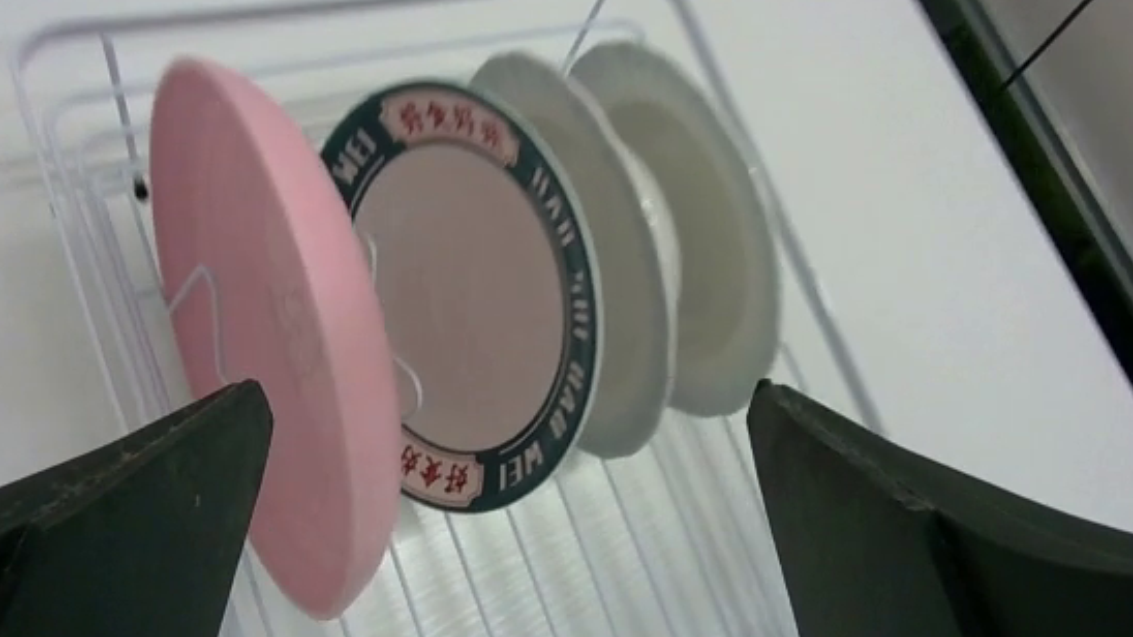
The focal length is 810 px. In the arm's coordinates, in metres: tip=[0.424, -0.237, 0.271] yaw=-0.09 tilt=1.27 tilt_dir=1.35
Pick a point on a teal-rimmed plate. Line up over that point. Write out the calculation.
Teal-rimmed plate: pixel (472, 300)
Where the gripper would land: (399, 474)
Gap right in the picture: about 0.043 m
Gap up in the picture: about 0.083 m
Picture right, in the arm's axes = (cos(yaw), sin(yaw)) = (cos(-0.09), sin(-0.09)) = (0.996, -0.090)
Picture up, in the arm's axes = (-sin(yaw), cos(yaw)) = (0.090, 0.996)
Move = gap right * picture right + gap up * picture up = 0.043 * (0.996, -0.090) + 0.083 * (0.090, 0.996) = (0.050, 0.079) m
Goal = tip + move = (0.424, -0.237) + (0.050, 0.079) = (0.474, -0.158) m
Length of the move = sqrt(0.050^2 + 0.079^2) = 0.093 m
Already lined up (within 0.02 m)? 0.093 >= 0.02, so no
